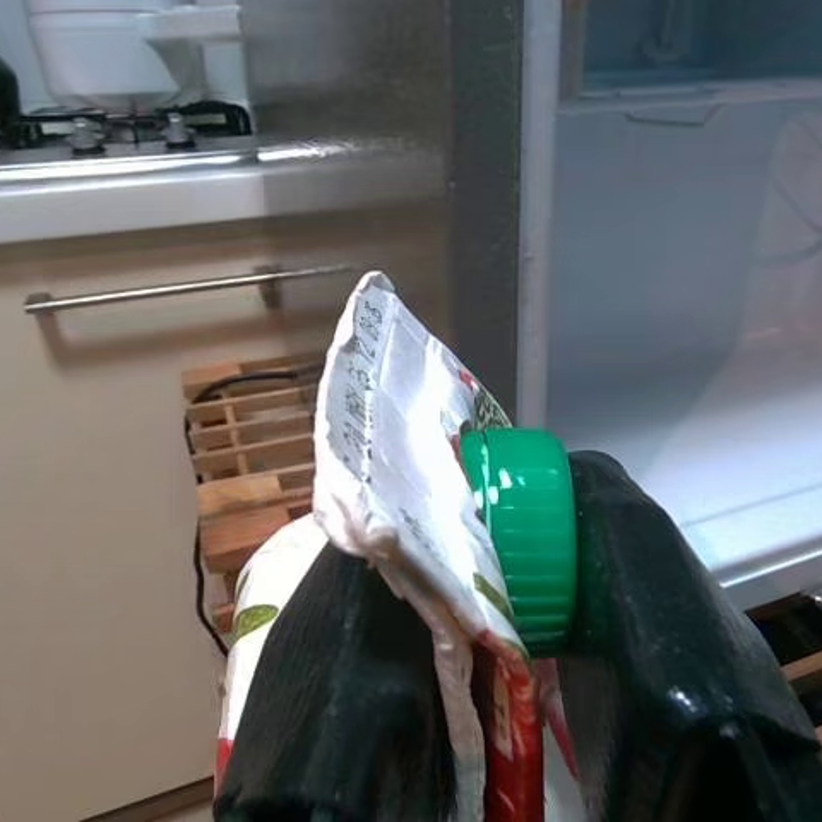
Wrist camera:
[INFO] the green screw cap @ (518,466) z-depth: 7.7 centimeters
